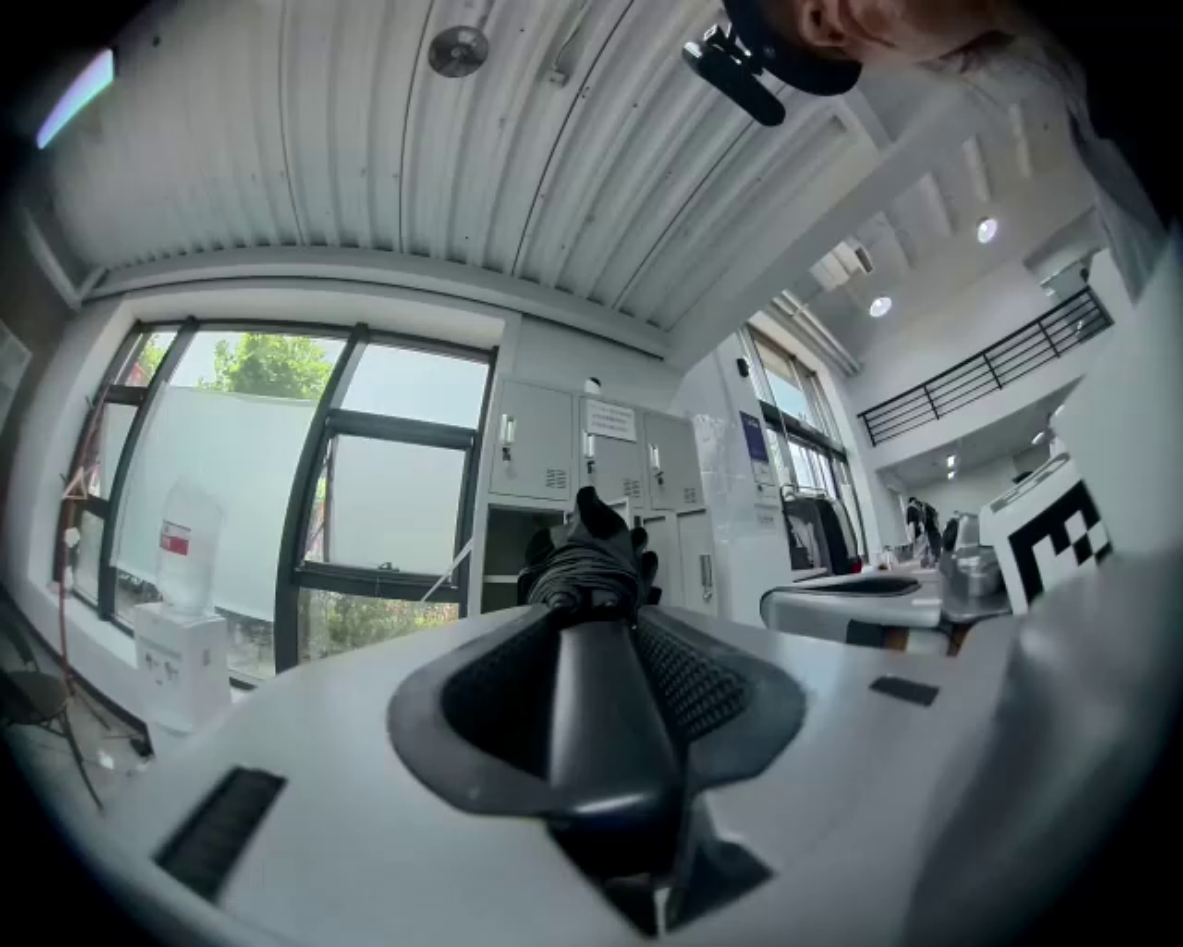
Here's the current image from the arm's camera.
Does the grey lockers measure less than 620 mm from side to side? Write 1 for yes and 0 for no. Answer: 1
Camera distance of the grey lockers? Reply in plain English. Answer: The camera is 903 mm from the grey lockers.
